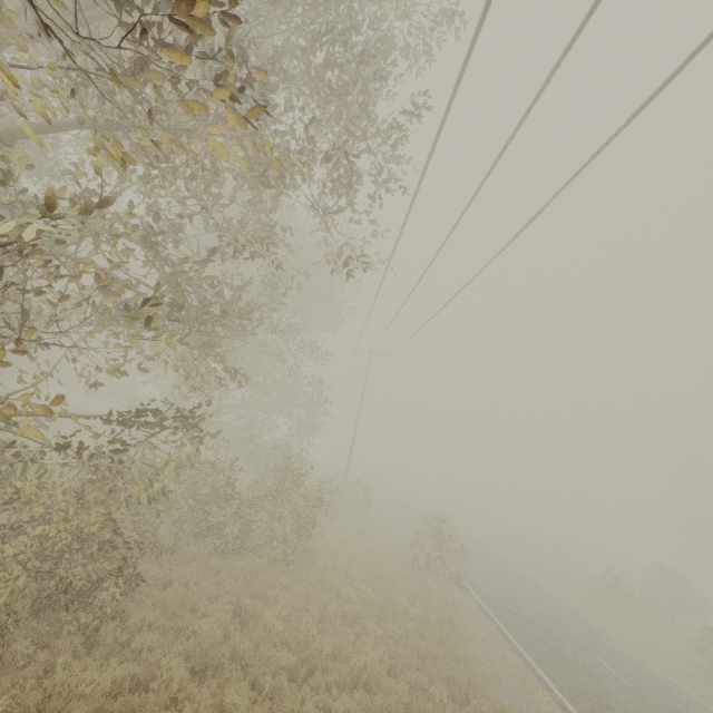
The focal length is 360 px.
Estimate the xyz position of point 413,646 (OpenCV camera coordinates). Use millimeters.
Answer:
(1489, 7530, 9250)

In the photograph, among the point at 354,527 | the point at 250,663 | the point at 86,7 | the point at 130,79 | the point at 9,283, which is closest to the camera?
the point at 130,79

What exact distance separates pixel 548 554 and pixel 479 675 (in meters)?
31.8

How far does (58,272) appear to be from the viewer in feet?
12.1

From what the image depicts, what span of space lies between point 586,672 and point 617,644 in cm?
607

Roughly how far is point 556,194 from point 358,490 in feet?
71.7

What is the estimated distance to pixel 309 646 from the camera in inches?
332

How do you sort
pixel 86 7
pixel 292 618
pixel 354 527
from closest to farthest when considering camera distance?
pixel 86 7 < pixel 292 618 < pixel 354 527

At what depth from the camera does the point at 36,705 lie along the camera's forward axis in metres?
5.56

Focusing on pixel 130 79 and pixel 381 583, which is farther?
pixel 381 583

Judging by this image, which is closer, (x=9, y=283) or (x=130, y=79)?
(x=130, y=79)

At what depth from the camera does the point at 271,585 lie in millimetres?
11094

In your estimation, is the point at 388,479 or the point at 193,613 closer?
the point at 193,613

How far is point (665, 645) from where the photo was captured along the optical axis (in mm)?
18297

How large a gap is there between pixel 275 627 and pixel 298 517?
4.59m

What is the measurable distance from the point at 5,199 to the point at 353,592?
42.0ft

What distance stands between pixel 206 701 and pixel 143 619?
10.7ft

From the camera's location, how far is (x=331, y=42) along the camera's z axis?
19.0 feet

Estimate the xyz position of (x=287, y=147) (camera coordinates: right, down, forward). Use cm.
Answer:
(-106, -324, 553)

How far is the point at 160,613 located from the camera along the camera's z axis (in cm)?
822

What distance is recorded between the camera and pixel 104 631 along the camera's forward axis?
6684 mm

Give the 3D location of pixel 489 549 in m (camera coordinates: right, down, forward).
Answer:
(10.37, 15.05, 27.77)

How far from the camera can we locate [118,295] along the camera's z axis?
20.2ft
